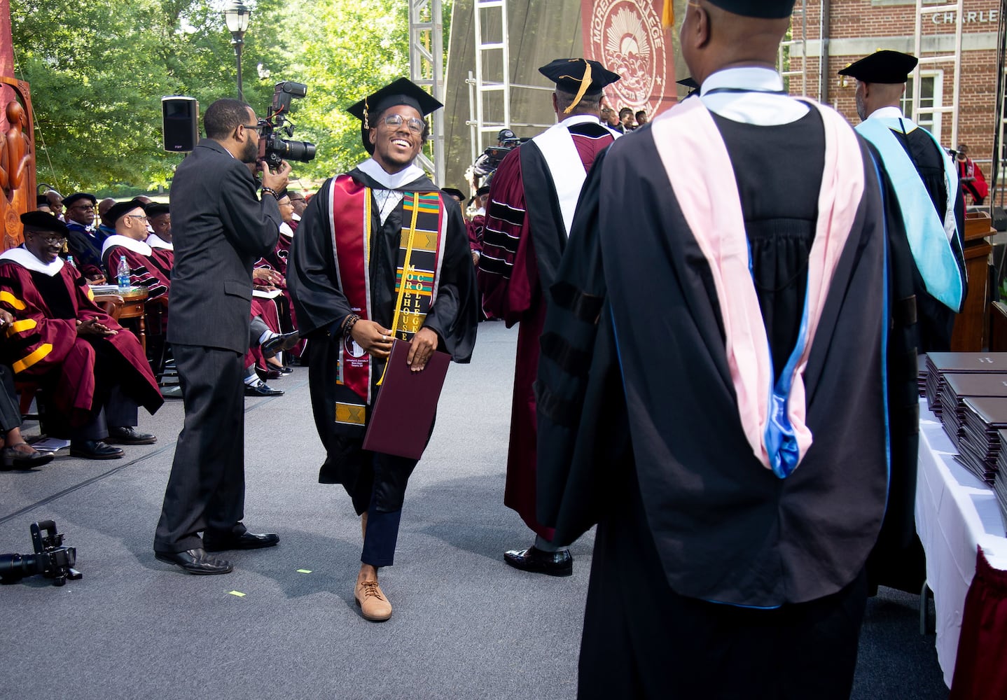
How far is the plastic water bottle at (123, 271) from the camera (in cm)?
824.2
